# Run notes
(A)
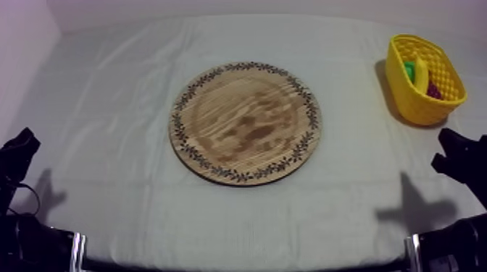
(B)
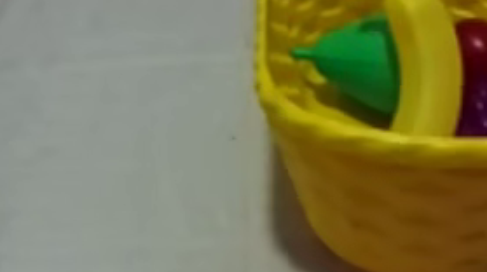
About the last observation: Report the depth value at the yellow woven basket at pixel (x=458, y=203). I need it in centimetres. 25.3
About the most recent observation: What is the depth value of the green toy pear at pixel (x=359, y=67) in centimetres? 37.7
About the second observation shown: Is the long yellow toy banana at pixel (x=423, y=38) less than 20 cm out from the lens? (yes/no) No
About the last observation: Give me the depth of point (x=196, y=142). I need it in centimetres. 40.3
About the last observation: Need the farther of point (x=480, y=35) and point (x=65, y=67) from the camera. point (x=65, y=67)
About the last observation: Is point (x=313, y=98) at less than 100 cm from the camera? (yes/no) Yes
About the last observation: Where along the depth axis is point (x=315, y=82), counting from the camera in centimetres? 41.7
